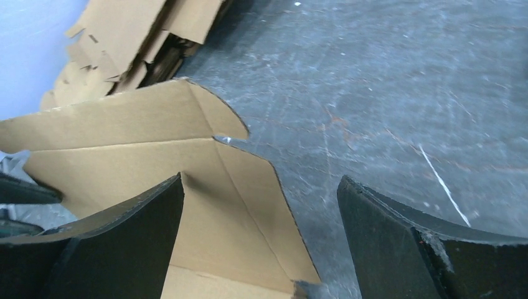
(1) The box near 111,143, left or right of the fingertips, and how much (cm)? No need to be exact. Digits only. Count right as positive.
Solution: -9
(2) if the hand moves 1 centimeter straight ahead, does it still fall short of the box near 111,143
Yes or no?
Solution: yes
